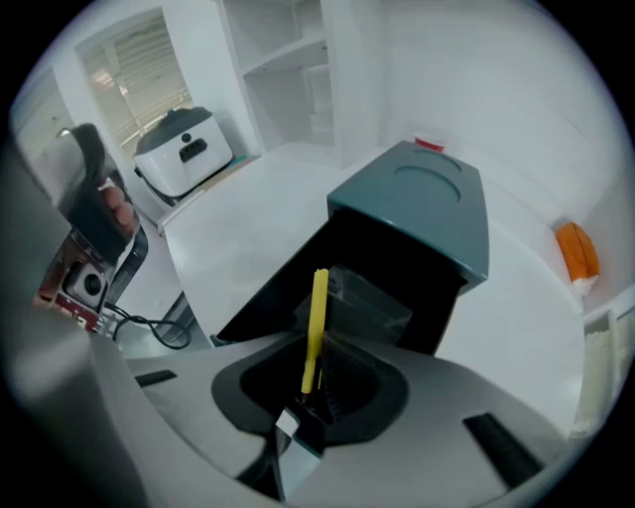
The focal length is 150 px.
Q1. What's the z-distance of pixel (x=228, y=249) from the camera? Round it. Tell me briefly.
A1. Maybe 21 centimeters.

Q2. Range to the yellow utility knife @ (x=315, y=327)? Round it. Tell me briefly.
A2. Estimated at 10 centimeters.

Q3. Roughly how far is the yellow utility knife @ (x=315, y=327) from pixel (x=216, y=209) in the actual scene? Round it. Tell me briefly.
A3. ~31 centimeters

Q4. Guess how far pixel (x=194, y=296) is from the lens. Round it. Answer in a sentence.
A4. It's roughly 17 centimeters from the lens.

